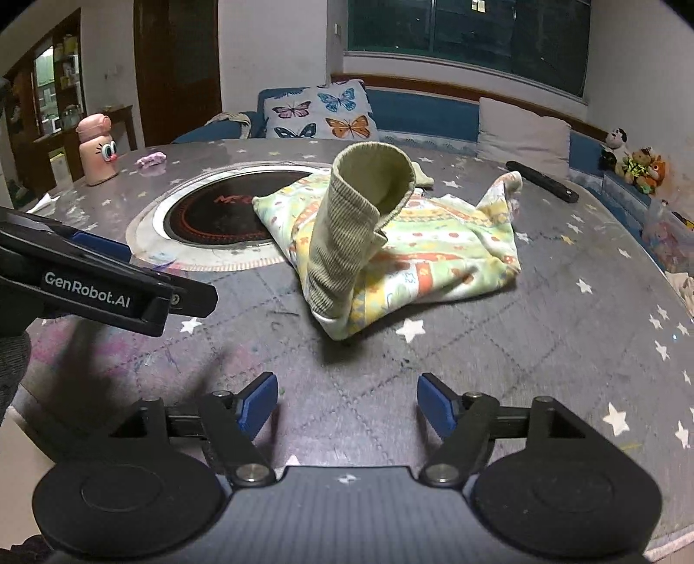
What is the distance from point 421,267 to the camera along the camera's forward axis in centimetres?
22.8

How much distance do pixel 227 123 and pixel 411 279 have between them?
1.767 m

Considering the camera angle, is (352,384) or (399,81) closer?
(352,384)

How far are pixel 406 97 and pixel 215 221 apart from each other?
1708 millimetres

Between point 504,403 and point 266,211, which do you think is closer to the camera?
point 504,403

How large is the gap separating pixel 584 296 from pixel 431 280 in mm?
170

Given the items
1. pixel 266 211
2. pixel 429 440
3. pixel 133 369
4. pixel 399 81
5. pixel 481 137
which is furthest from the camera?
pixel 399 81

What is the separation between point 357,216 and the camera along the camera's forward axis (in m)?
0.143

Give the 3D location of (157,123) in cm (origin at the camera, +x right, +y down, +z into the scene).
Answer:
(-162.5, -152.7, 212.4)

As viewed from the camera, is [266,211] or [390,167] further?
[266,211]

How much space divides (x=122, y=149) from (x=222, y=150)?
8.634ft

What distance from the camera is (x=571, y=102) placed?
1761mm

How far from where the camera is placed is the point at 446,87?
1.737m

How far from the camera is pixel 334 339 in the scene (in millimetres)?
187

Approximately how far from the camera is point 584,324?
22.0 cm

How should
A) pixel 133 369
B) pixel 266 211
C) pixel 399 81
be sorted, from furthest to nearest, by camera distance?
pixel 399 81 > pixel 266 211 > pixel 133 369

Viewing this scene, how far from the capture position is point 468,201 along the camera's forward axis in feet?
1.287

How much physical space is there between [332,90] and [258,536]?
6.299ft

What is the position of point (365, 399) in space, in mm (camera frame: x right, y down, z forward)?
(11, 55, 174)

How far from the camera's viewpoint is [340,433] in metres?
0.158

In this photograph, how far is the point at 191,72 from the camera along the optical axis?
1.835 m

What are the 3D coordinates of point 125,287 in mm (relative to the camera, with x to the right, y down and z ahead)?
(-79, -5, 96)

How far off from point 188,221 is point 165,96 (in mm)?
2725
